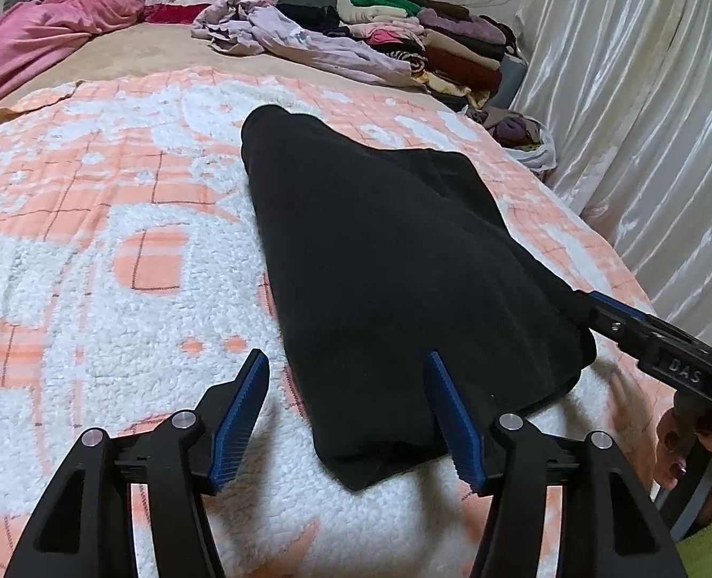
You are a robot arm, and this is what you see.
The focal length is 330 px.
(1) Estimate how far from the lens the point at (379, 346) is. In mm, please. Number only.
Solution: 124
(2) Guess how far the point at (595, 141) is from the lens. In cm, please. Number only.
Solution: 109.0
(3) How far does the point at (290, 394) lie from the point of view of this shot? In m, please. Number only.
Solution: 0.147
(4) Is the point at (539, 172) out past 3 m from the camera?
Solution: no
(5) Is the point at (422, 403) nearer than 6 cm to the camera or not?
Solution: no
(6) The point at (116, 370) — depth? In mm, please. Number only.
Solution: 120
